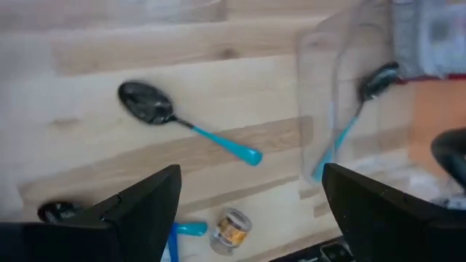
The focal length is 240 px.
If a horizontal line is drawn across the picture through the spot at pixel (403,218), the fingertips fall above it.
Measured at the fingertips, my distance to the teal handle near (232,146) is 20 centimeters.
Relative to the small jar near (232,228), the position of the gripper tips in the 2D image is higher.
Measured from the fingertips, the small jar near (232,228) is 23 centimeters away.
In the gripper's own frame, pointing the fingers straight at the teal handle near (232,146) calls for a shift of 1 centimeter left and 7 centimeters down.
